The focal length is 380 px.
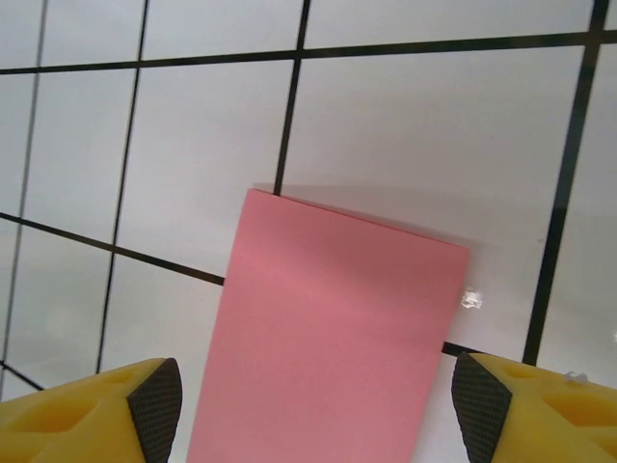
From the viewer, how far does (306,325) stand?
0.496 ft

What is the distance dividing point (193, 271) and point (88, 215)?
0.289 feet

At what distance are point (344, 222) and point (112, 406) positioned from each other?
0.097 metres

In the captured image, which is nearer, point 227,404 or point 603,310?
point 603,310

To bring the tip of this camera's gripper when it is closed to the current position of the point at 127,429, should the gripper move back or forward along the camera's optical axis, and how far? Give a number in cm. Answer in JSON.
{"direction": "back", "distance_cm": 2.4}

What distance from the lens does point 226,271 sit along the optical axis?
171 mm

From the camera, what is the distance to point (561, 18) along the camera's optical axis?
113 mm

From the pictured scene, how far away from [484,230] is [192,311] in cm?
13.1

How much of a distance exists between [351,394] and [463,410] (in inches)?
2.39

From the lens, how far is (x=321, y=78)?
5.91 inches

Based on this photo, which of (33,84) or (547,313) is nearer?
(547,313)

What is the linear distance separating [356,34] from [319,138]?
0.041m

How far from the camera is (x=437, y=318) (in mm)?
128

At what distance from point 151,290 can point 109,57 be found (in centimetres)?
13.5

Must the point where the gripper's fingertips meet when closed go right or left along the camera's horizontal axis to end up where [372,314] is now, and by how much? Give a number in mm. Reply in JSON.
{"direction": "right", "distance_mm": 21}

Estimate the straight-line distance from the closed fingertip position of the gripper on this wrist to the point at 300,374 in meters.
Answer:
0.063

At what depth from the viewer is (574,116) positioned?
0.111m

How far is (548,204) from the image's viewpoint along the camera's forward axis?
0.114 meters

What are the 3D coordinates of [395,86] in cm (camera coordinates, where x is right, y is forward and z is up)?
(3.1, 13.6, 5.4)

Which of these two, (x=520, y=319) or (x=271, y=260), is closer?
(x=520, y=319)

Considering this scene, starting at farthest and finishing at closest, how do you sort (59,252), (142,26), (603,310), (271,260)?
(59,252) > (142,26) > (271,260) > (603,310)

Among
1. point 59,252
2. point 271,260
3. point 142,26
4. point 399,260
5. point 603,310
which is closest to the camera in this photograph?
point 603,310

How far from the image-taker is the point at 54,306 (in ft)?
0.766

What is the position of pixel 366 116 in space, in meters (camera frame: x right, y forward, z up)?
(0.022, 0.141, 0.044)

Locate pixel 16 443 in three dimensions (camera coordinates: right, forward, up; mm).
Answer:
(-44, 57, -31)

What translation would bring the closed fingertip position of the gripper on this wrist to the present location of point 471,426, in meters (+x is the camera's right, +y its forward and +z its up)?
(0.034, -0.010, -0.008)

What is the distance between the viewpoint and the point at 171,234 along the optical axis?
187 millimetres
